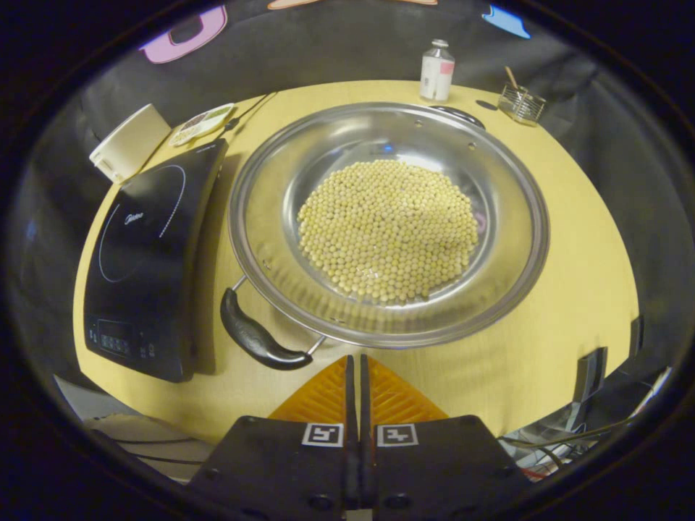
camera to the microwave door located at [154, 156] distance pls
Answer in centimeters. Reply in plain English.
I can't spot any microwave door.
Where in the image can you see a pot?
[389, 217]
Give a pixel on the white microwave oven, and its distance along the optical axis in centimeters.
I can't spot any white microwave oven.
